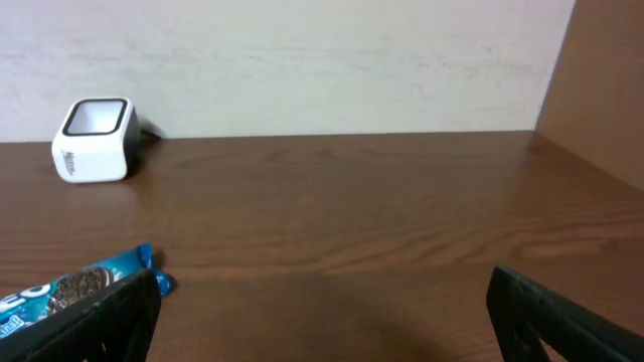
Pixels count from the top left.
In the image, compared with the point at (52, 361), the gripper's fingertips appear higher.
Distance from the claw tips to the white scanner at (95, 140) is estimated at 440 millimeters.
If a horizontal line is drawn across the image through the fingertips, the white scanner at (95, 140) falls above it.
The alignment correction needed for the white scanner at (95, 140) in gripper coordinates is 290 millimeters to the left and 55 millimeters down.
